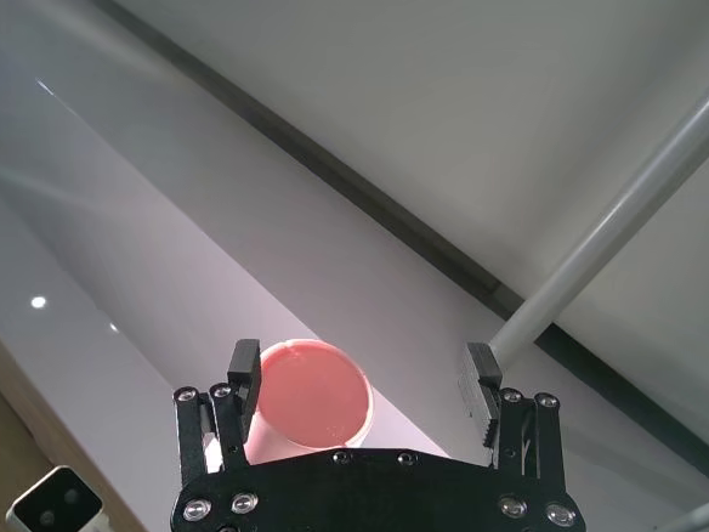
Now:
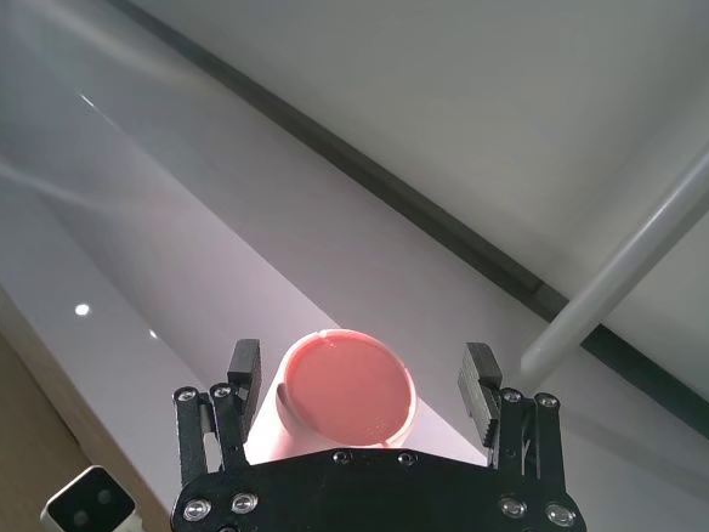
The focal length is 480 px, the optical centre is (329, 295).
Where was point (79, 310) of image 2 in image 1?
[35, 302]
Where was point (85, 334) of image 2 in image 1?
[43, 329]
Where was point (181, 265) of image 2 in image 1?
[145, 260]
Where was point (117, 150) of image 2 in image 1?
[78, 140]
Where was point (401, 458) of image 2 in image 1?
on the gripper
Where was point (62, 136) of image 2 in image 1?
[19, 123]
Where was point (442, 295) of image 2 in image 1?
[404, 294]
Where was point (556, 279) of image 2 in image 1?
[513, 280]
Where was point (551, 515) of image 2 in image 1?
on the gripper
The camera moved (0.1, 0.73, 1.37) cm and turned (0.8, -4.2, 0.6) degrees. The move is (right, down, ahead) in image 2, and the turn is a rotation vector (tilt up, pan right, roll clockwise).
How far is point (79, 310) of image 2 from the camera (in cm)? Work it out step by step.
In image 1: (35, 302)
Lens distortion: small
With the camera's turn undone = (35, 302) rotated by (-0.8, 4.2, -0.6) degrees = (81, 311)
Parallax in x = 81 - 79 = 2 px, too small to triangulate
Depth by eye: about 129.3 cm
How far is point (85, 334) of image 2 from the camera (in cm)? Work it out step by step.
In image 1: (43, 329)
Lens distortion: small
With the camera's turn undone = (43, 329) rotated by (-0.8, 4.2, -0.6) degrees = (89, 337)
Parallax in x = 89 - 85 = 4 px, too small to triangulate
Depth by eye: about 124.6 cm
